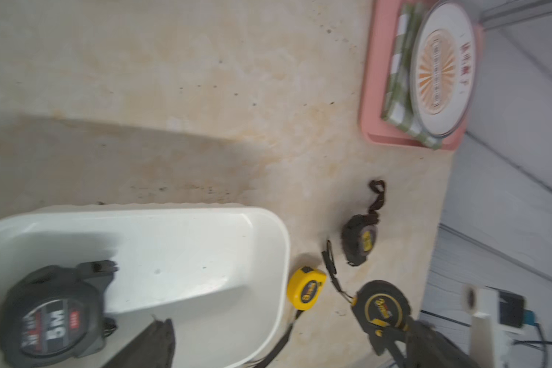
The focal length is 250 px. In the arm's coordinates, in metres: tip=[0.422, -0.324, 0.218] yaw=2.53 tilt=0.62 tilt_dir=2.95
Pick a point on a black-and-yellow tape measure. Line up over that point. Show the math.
Black-and-yellow tape measure: at (382, 308)
Going straight down, the gripper lands at: (185, 213)
Offset right in the picture: about 0.196 m
Offset up in the picture: about -0.125 m
Picture right, in the arm's axes = (cos(yaw), sin(yaw)) = (cos(2.53), sin(2.53)) = (-0.819, 0.574)
Picture up, in the arm's axes = (-sin(yaw), cos(yaw)) = (-0.574, -0.819)
Move = offset right * picture right + offset up * picture up = 0.196 * (-0.819, 0.574) + (-0.125) * (-0.574, -0.819) = (-0.089, 0.215) m
Goal = tip + move = (0.422, -0.324) + (-0.089, 0.215) = (0.333, -0.109) m
Length of the move = sqrt((-0.089)^2 + 0.215^2) = 0.233 m
Lined up before moving (within 0.02 m)? 0.233 >= 0.02, so no
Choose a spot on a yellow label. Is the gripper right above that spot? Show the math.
Yellow label: at (368, 240)
Going straight down, the gripper lands at: (185, 213)
Offset right in the picture: about 0.271 m
Offset up in the picture: about -0.092 m
Picture right, in the arm's axes = (cos(yaw), sin(yaw)) = (cos(2.53), sin(2.53)) = (-0.819, 0.574)
Picture up, in the arm's axes = (-sin(yaw), cos(yaw)) = (-0.574, -0.819)
Move = offset right * picture right + offset up * picture up = 0.271 * (-0.819, 0.574) + (-0.092) * (-0.574, -0.819) = (-0.169, 0.231) m
Goal = tip + move = (0.422, -0.324) + (-0.169, 0.231) = (0.253, -0.093) m
Length of the move = sqrt((-0.169)^2 + 0.231^2) = 0.286 m
Lined up (within 0.02 m)? 0.286 >= 0.02, so no
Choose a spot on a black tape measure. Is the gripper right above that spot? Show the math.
Black tape measure: at (51, 317)
Going straight down, the gripper lands at: (185, 213)
Offset right in the picture: about -0.103 m
Offset up in the picture: about -0.061 m
Picture right, in the arm's axes = (cos(yaw), sin(yaw)) = (cos(2.53), sin(2.53)) = (-0.819, 0.574)
Picture up, in the arm's axes = (-sin(yaw), cos(yaw)) = (-0.574, -0.819)
Move = offset right * picture right + offset up * picture up = -0.103 * (-0.819, 0.574) + (-0.061) * (-0.574, -0.819) = (0.119, -0.009) m
Goal = tip + move = (0.422, -0.324) + (0.119, -0.009) = (0.541, -0.333) m
Length of the move = sqrt(0.119^2 + (-0.009)^2) = 0.119 m
Lined up (within 0.02 m)? 0.119 >= 0.02, so no
